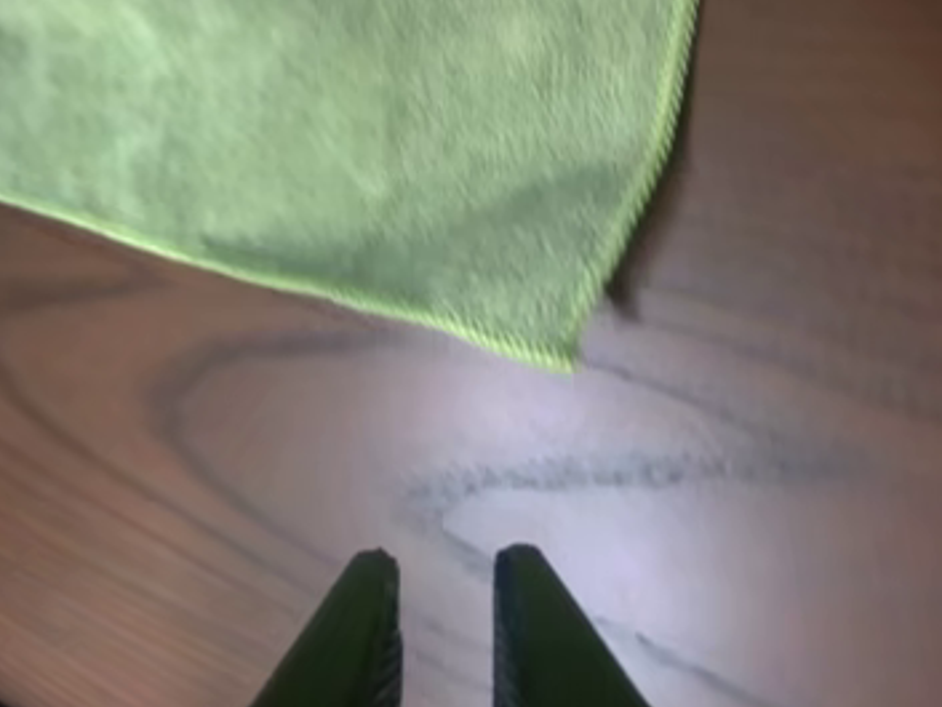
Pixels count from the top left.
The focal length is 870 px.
To center the cloth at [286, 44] on the tool axis, the gripper moves 39 millimetres to the left and 37 millimetres up.
The remaining forward travel before the fingers are even with the cloth is 157 millimetres.
